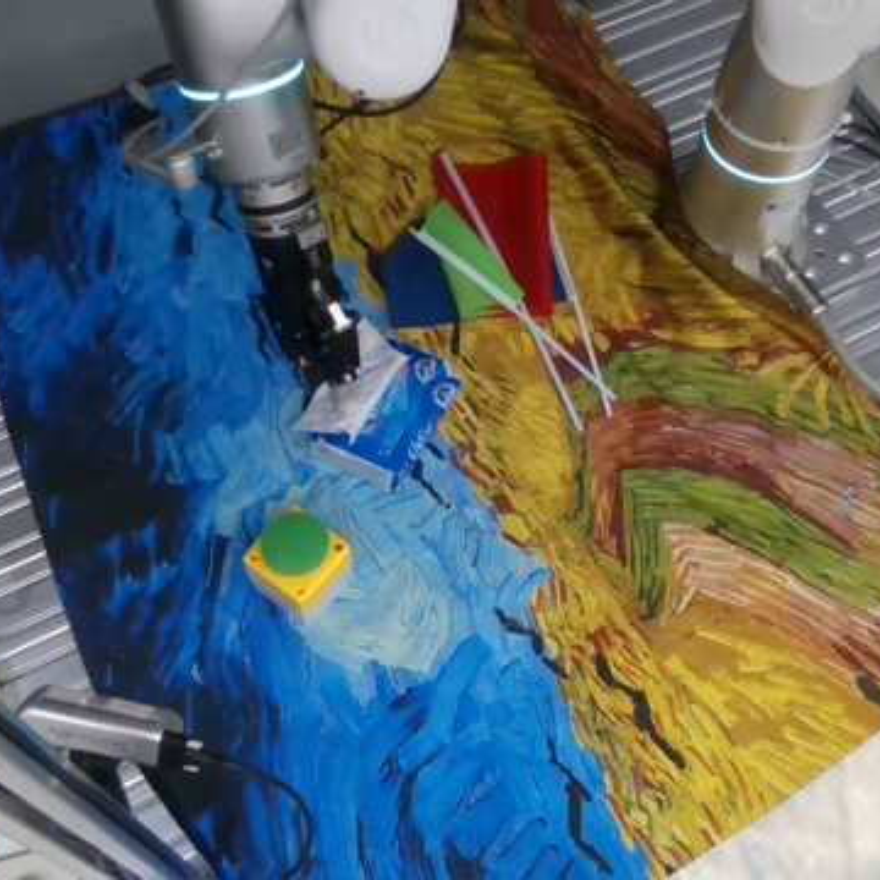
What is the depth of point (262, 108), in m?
0.88
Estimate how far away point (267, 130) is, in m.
0.89
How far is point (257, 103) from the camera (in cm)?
87.6
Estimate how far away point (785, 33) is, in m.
0.93
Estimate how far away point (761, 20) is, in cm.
93.0
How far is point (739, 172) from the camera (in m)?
1.08
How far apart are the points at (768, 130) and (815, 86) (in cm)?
6.3
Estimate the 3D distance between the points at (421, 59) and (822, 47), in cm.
36.8
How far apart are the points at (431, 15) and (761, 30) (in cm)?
33.1
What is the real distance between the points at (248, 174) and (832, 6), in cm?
48.5
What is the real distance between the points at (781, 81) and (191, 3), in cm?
49.6
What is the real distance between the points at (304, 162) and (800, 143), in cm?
45.6
